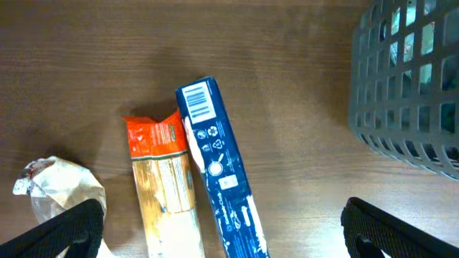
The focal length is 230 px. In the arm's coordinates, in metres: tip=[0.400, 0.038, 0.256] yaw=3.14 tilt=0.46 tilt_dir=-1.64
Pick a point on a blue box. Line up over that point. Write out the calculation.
Blue box: at (216, 154)
Spot straight below the gripper: (224, 157)
Offset right in the image ≈ -0.010 m
Offset up in the image ≈ 0.004 m
Image right, in the arm's axes = (cos(yaw), sin(yaw)) = (cos(3.14), sin(3.14)) = (-1.000, 0.002)
Image up, in the arm's axes = (-sin(yaw), cos(yaw)) = (-0.002, -1.000)
Move = offset right * image right + offset up * image up = -0.010 * (-1.000, 0.002) + 0.004 * (-0.002, -1.000) = (0.010, -0.004) m
Goal = tip + move = (0.400, 0.038) + (0.010, -0.004) = (0.410, 0.034) m
Distance to move = sqrt(0.010^2 + (-0.004)^2) = 0.011 m
Lined up already (within 0.02 m)? 0.011 < 0.02, so yes
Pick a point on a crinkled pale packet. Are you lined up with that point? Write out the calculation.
Crinkled pale packet: at (59, 183)
Spot straight below the gripper: (224, 157)
Offset right in the image ≈ -0.224 m
Offset up in the image ≈ -0.040 m
Image right, in the arm's axes = (cos(yaw), sin(yaw)) = (cos(3.14), sin(3.14)) = (-1.000, 0.002)
Image up, in the arm's axes = (-sin(yaw), cos(yaw)) = (-0.002, -1.000)
Move = offset right * image right + offset up * image up = -0.224 * (-1.000, 0.002) + (-0.040) * (-0.002, -1.000) = (0.224, 0.040) m
Goal = tip + move = (0.400, 0.038) + (0.224, 0.040) = (0.624, 0.078) m
Distance to move = sqrt(0.224^2 + 0.040^2) = 0.228 m
Lined up (within 0.02 m)? 0.228 >= 0.02, so no
